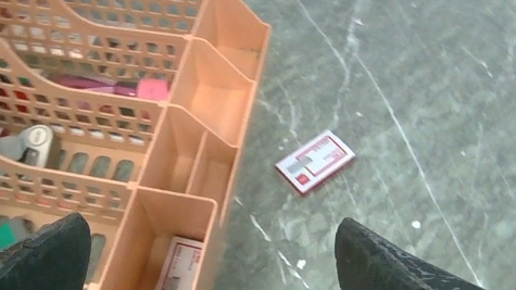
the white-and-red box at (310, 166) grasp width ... 3.8 cm
